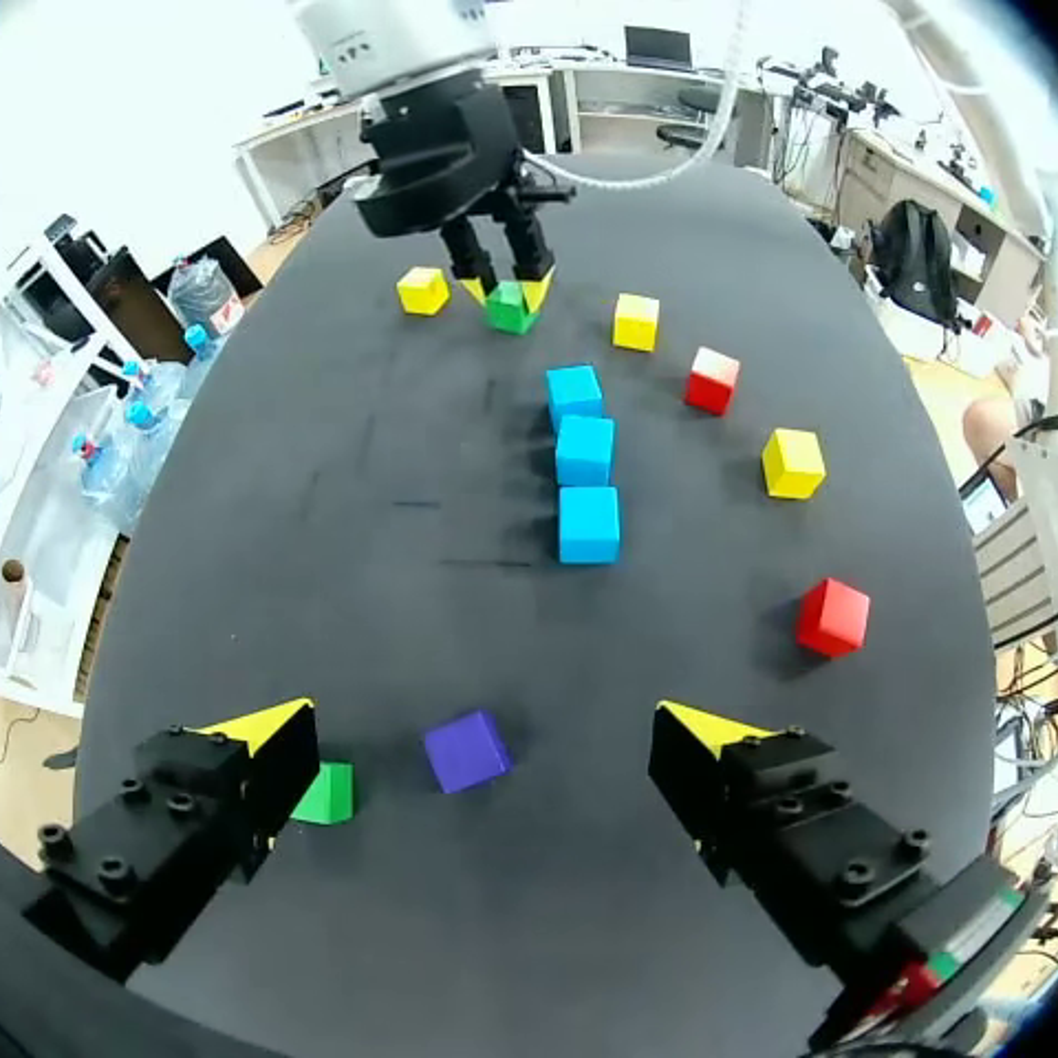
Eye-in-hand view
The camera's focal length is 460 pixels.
Query: Moving rightward in the image from the blue cube at x=589, y=534, is the gripper heading toward or away from the red cube at x=836, y=607? Format: JSON
Result: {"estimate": "toward"}
Query: Turn the picture upside down. Is the purple cube at x=468, y=754 now to the right or left of the red cube at x=836, y=607? Format: JSON
Result: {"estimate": "right"}
Query: Seen from in front of a backlit sign showing this photo, does the blue cube at x=589, y=534 appear to the right or left of the yellow cube at x=796, y=472? Format: JSON
Result: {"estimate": "left"}
Query: If fog creeps into the image from the top edge, which of the purple cube at x=468, y=754 or the yellow cube at x=796, y=472 is swallowed first? Format: JSON
Result: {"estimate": "the yellow cube"}
